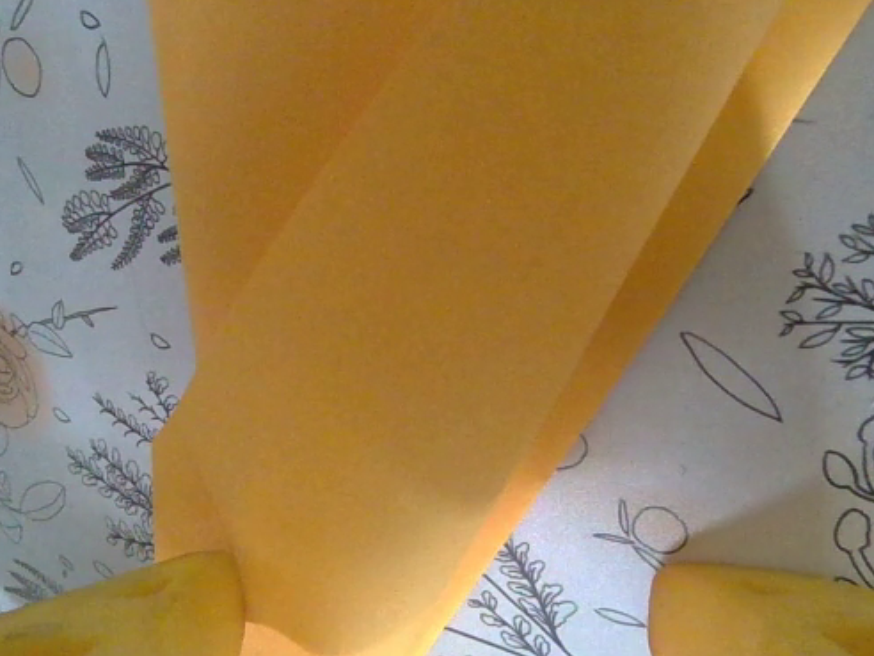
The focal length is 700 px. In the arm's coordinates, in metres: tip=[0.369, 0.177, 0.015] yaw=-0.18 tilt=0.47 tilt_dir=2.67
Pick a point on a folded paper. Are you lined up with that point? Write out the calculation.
Folded paper: pixel (452, 246)
Going straight down, the gripper lands at: (471, 572)
Gap right in the picture ≈ 0.001 m
Gap up in the picture ≈ 0.047 m
Picture right, in the arm's axes = (cos(yaw), sin(yaw)) = (cos(-0.18), sin(-0.18)) = (0.984, -0.179)
Picture up, in the arm's axes = (-sin(yaw), cos(yaw)) = (0.179, 0.984)
Move = gap right * picture right + gap up * picture up = 0.001 * (0.984, -0.179) + 0.047 * (0.179, 0.984) = (0.009, 0.046) m
New position = tip + move = (0.369, 0.177) + (0.009, 0.046) = (0.378, 0.223) m
Length of the move = sqrt(0.009^2 + 0.046^2) = 0.047 m
Lined up (within 0.02 m)? 0.047 >= 0.02, so no
